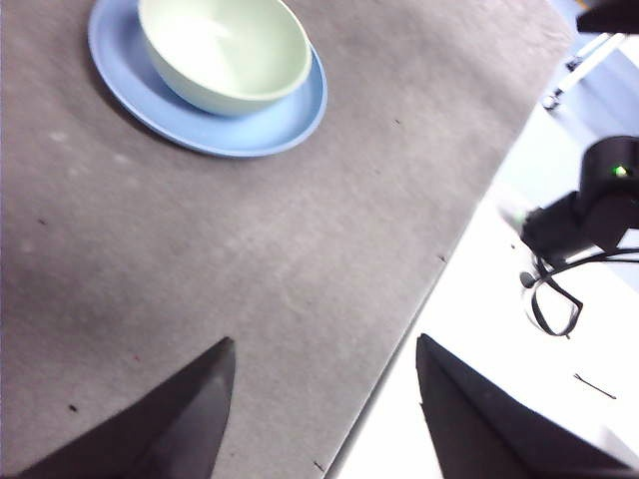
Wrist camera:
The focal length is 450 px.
the bowl at column 225, row 52 forward distance from tips along the gripper's pointing direction: 35.2 cm
fingertips to the plate at column 261, row 135 along approach axis: 30.0 cm
the bowl at column 225, row 52 left/right from fingers: Left: 9.6 cm
the plate at column 261, row 135 side-to-side offset from the jaws: Left: 5.9 cm
wrist-cam vertical offset from the gripper axis to the plate at column 261, row 135: Up: 1.8 cm
